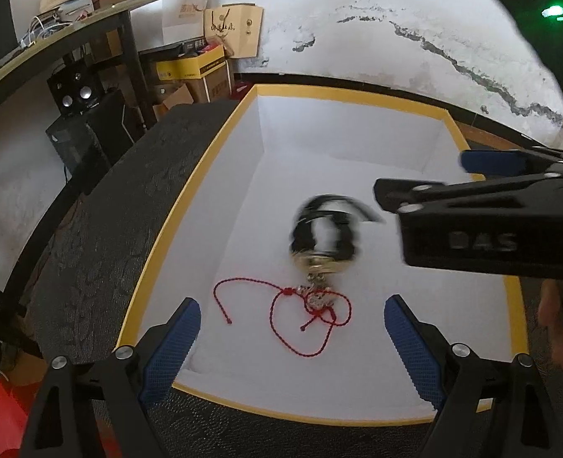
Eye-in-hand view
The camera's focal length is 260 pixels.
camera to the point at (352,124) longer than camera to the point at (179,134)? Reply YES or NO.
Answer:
NO
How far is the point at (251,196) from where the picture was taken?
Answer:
30.4 cm
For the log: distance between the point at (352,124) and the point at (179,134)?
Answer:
29.6 cm
